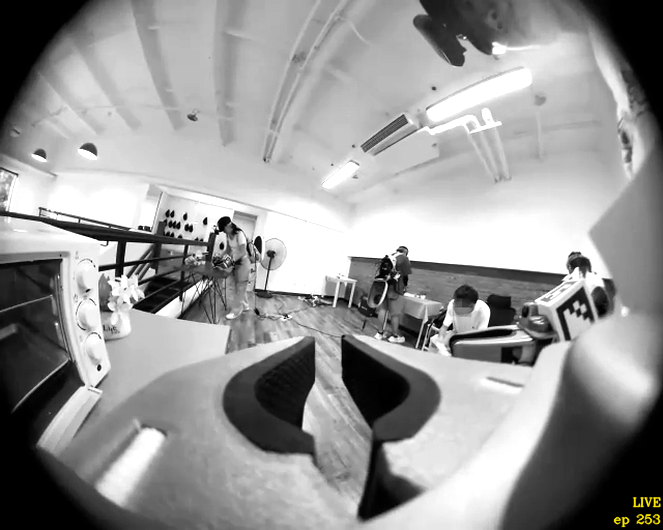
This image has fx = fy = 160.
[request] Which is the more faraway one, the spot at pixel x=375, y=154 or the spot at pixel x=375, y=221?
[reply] The spot at pixel x=375, y=221 lies farther out.
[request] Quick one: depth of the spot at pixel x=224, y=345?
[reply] 0.40 m, roughly.
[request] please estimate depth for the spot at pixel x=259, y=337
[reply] 1.70 m, roughly.
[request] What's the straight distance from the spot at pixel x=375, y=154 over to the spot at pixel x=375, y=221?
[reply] I'd say 2.04 m.
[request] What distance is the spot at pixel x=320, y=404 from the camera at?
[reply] 0.92 m from the camera.
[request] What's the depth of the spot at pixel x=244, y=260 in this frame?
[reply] 2.00 m or so.
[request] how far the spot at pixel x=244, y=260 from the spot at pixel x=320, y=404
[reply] Straight line: 1.90 m.
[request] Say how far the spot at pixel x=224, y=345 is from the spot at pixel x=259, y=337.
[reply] approx 1.57 m
